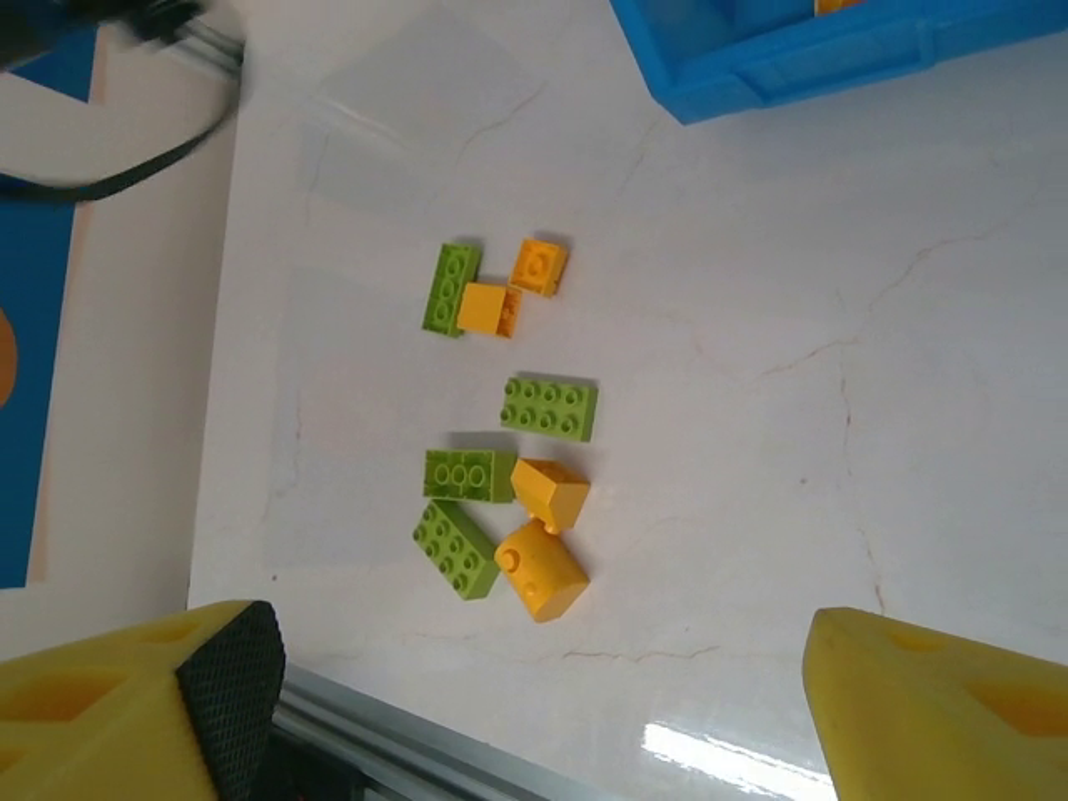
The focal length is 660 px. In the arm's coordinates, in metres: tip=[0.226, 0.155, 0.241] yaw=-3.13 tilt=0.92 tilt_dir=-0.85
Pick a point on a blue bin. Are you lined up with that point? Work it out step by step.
Blue bin: at (713, 57)
Spot straight below the gripper: (901, 561)
Gap right in the image ≈ -0.042 m
Gap up in the image ≈ 0.218 m
Image right, in the arm's axes = (cos(yaw), sin(yaw)) = (cos(-3.13), sin(-3.13)) = (-1.000, -0.012)
Image up, in the arm's axes = (-sin(yaw), cos(yaw)) = (0.012, -1.000)
Move = gap right × image right + gap up × image up = -0.042 × (-1.000, -0.012) + 0.218 × (0.012, -1.000) = (0.045, -0.217) m
Target = tip + move = (0.226, 0.155) + (0.045, -0.217) = (0.271, -0.062) m
Length of the move = √(0.045² + (-0.217)²) = 0.222 m
Lined up (within 0.02 m)? 0.222 ≥ 0.02, so no
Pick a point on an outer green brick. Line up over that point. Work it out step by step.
Outer green brick: at (458, 474)
Spot straight below the gripper: (901, 561)
Gap right in the image ≈ -0.244 m
Gap up in the image ≈ 0.045 m
Image right, in the arm's axes = (cos(yaw), sin(yaw)) = (cos(-3.13), sin(-3.13)) = (-1.000, -0.012)
Image up, in the arm's axes = (-sin(yaw), cos(yaw)) = (0.012, -1.000)
Move = gap right × image right + gap up × image up = -0.244 × (-1.000, -0.012) + 0.045 × (0.012, -1.000) = (0.245, -0.042) m
Target = tip + move = (0.226, 0.155) + (0.245, -0.042) = (0.471, 0.113) m
Length of the move = √(0.245² + (-0.042)²) = 0.249 m
Lined up to begin with (within 0.02 m)? 0.249 ≥ 0.02, so no
